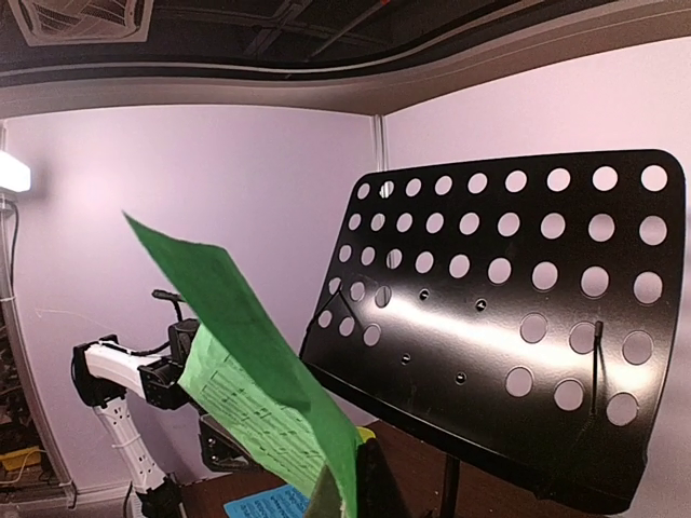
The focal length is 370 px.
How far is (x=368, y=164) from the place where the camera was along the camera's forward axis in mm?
1050

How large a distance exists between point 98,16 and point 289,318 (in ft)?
6.772

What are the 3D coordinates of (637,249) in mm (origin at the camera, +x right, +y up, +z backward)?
(205, 5, -207)

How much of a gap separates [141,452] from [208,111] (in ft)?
2.499

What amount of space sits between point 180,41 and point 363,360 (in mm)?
2826

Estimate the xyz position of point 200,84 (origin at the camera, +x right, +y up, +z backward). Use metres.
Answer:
(-1.244, 1.422, -2.627)

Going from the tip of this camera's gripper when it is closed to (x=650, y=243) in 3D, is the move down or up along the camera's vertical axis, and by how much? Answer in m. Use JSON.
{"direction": "up", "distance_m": 0.064}

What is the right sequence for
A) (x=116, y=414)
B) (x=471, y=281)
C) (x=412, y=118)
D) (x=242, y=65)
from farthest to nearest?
(x=242, y=65)
(x=412, y=118)
(x=116, y=414)
(x=471, y=281)

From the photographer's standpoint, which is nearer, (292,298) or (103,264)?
(103,264)

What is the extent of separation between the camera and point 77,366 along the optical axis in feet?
1.666

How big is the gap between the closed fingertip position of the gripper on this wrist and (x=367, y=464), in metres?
0.018

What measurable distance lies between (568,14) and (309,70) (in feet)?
7.094

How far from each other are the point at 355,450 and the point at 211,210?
0.816 m

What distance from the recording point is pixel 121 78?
2.155 meters

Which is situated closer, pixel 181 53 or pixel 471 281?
pixel 471 281

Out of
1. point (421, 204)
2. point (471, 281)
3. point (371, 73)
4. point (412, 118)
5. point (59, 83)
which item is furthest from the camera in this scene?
point (371, 73)

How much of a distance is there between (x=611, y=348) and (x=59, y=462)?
1071mm

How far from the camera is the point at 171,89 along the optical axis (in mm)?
2493

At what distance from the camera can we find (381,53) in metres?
2.817

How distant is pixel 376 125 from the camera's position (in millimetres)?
1035

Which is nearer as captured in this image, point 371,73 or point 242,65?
point 242,65

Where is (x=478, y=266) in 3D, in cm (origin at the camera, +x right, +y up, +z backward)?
(11.4, -0.8, -31.3)

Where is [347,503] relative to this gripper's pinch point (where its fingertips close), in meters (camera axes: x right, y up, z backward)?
(-0.002, 0.005, 0.029)

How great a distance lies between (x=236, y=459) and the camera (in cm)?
31.1

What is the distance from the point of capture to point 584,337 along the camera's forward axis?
22.1 centimetres

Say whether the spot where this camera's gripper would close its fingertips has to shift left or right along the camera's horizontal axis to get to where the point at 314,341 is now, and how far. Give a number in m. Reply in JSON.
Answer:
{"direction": "left", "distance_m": 0.047}

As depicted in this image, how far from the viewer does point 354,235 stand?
461 millimetres
